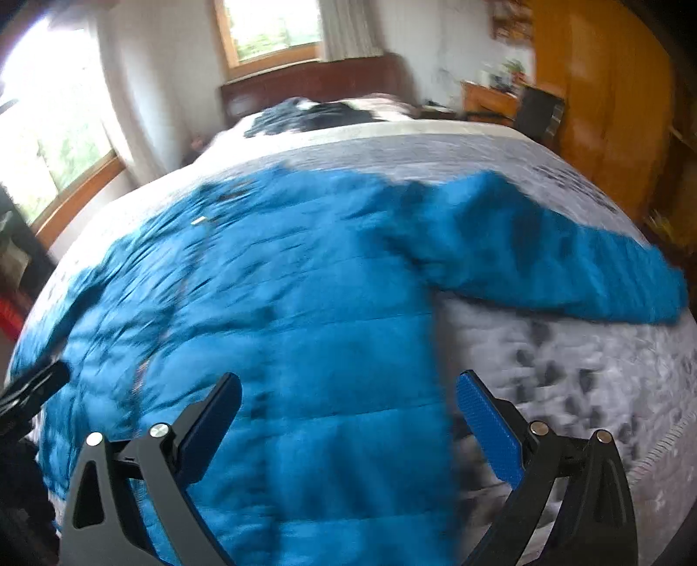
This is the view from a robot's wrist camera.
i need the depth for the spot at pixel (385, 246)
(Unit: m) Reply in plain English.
In this image, the depth of the spot at pixel (385, 246) is roughly 0.222 metres.
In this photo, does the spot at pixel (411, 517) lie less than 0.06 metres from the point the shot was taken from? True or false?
False.
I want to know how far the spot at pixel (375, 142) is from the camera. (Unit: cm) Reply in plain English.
The camera sees the spot at pixel (375, 142) at a depth of 47.9 centimetres.
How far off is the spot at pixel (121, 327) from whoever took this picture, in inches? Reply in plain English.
In this image, the depth of the spot at pixel (121, 327) is roughly 8.5 inches.
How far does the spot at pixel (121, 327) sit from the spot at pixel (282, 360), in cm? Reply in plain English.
Going straight from the spot at pixel (282, 360) to the spot at pixel (121, 327) covers 21.2 centimetres.
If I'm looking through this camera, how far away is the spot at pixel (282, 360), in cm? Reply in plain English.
The z-distance from the camera to the spot at pixel (282, 360) is 17.0 centimetres.
